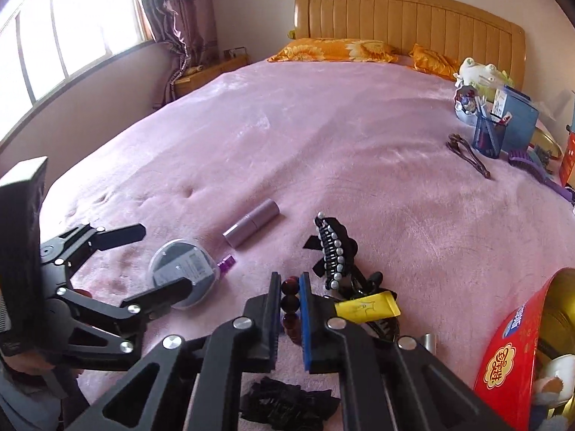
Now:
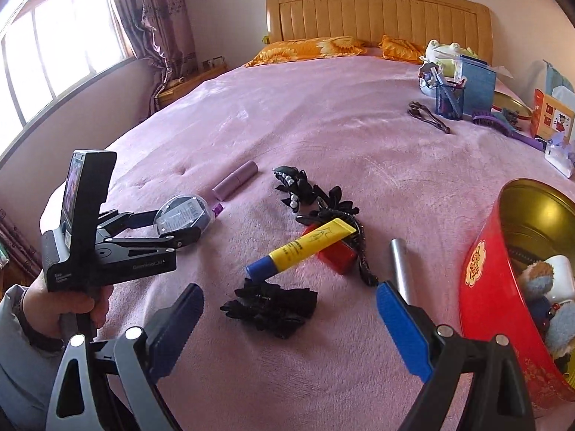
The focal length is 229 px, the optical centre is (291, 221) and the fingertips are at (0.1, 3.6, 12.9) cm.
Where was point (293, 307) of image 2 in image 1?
[311, 407]
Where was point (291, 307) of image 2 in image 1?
[309, 407]
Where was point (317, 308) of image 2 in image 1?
[336, 412]
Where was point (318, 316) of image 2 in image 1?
[336, 417]
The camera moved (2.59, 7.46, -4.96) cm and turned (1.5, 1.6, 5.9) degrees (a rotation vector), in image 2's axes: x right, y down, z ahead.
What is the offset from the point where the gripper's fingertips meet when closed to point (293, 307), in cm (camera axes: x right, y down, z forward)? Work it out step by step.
Match in image 1: (311, 407)
Lens distortion: too large to triangulate
Depth by eye ≈ 17.4 cm
Right of the camera ≈ 0.1 cm
Down from the camera ≈ 6.8 cm
Offset = (right, down, depth) − fingertips = (0.1, 6.8, 17.4) − (0.1, 3.6, 12.9) = (0.0, 3.2, 4.5) cm
Between the fingers? no
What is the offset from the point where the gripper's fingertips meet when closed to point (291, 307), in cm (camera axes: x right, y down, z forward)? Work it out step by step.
Match in image 1: (309, 407)
Lens distortion: too large to triangulate
Depth by eye ≈ 17.4 cm
Right of the camera ≈ 0.0 cm
Down from the camera ≈ 6.9 cm
Offset = (right, down, depth) − fingertips = (0.0, 6.9, 17.4) − (0.1, 3.6, 12.9) = (-0.1, 3.3, 4.5) cm
Between the fingers? no
